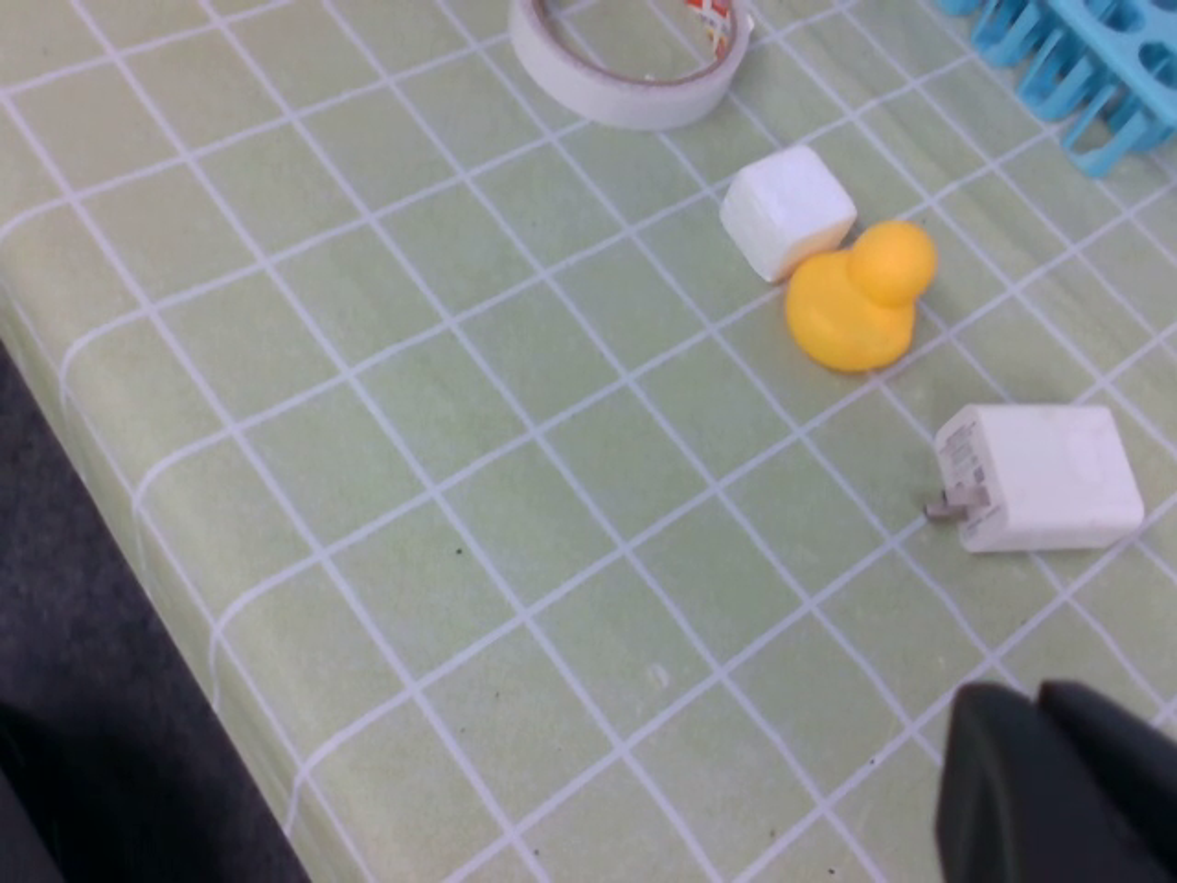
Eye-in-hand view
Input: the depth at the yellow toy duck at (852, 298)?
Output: ~39.7 centimetres
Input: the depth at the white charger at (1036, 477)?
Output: ~37.4 centimetres
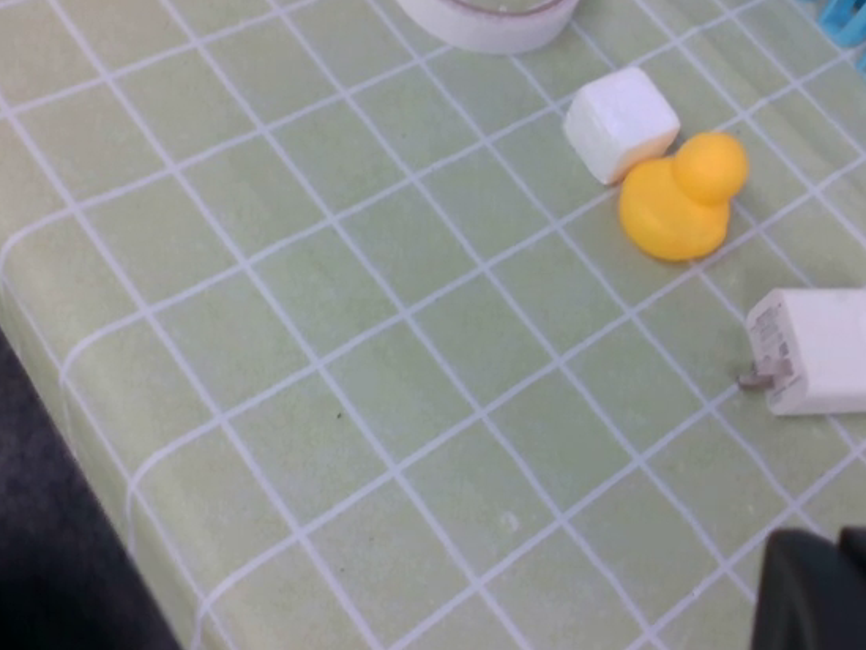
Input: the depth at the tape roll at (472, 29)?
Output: ~43.1 centimetres
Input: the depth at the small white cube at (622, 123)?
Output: ~40.9 centimetres
